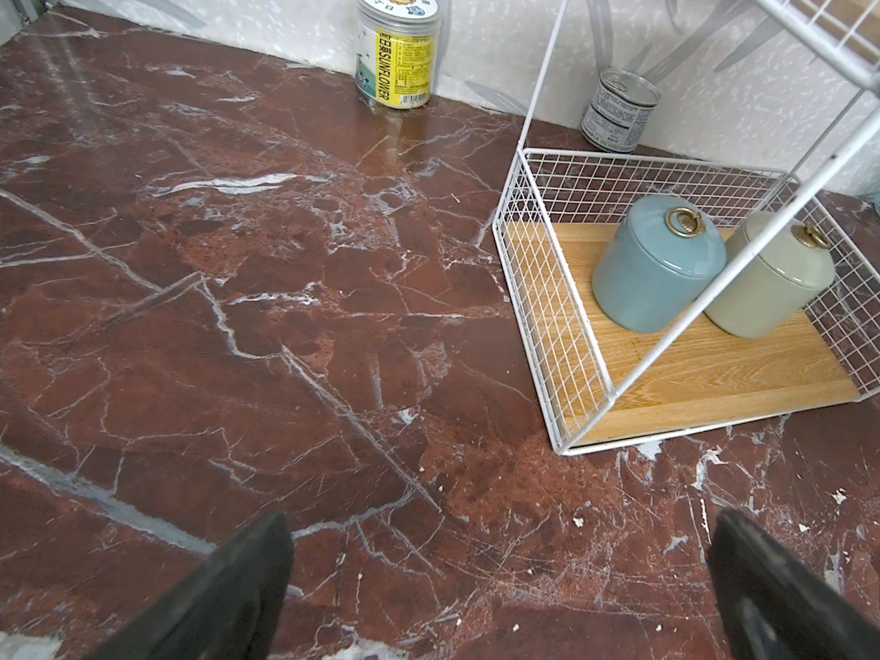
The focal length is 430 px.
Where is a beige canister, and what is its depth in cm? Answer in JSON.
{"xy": [787, 275], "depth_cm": 31.1}
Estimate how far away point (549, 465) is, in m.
0.280
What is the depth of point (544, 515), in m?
0.262
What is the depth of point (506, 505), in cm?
25.9
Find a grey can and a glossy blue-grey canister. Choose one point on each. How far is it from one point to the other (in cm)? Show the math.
Grey can: pixel (627, 96), depth ≈ 47.1 cm
Glossy blue-grey canister: pixel (665, 257), depth ≈ 28.7 cm
Offset in the image plane ≈ 18.3 cm
Depth offset = 47.1 - 28.7 = 18.4 cm
Straight-line distance = √(offset in the image plane² + depth offset²) = √(18.3² + 18.4²) = 26.0 cm
